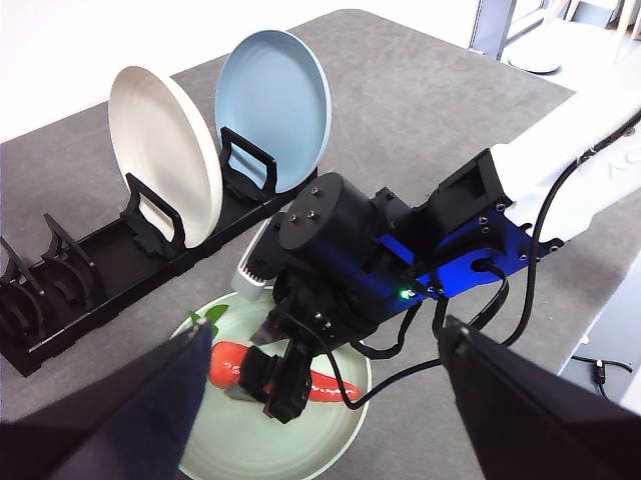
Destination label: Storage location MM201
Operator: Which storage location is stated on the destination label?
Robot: MM201
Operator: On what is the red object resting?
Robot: The red object is resting on the pale green plate.
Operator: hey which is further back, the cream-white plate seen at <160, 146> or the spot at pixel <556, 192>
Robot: cream-white plate seen at <160, 146>
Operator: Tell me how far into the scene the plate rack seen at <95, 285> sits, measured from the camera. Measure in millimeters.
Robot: 479
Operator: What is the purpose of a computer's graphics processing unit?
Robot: A graphics processing unit performs many calculations in parallel, chiefly to render images and video.
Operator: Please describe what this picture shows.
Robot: A black robotic arm with a gripper reaches over a red object on a pale green plate, beside a black rack holding two upright plates on a grey surface.
